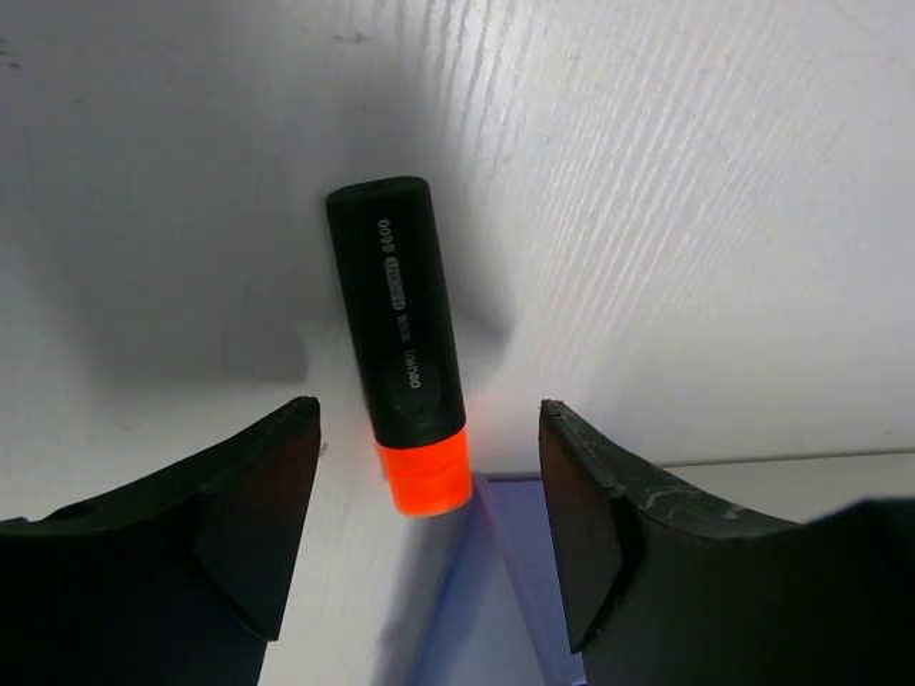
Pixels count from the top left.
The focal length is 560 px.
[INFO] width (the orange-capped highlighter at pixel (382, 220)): 25 mm
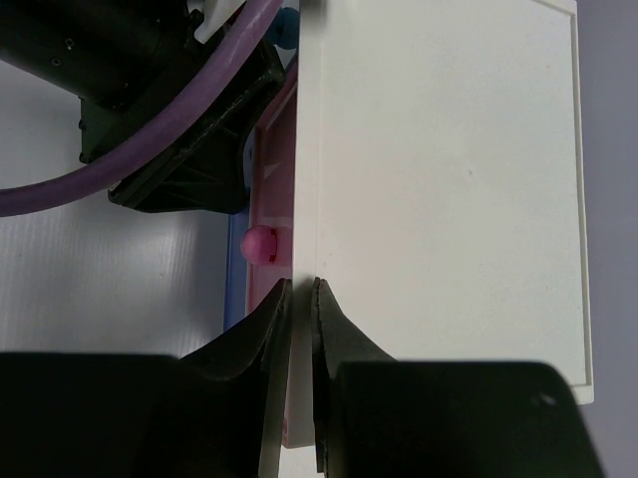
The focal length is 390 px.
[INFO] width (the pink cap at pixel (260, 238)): 16 mm
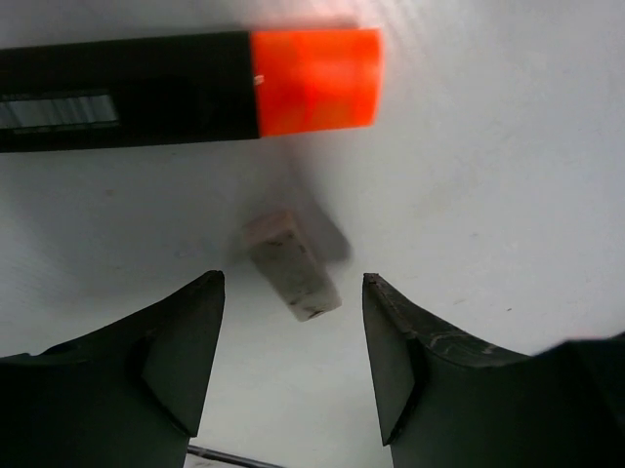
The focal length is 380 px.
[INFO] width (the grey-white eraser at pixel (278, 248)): 20 mm
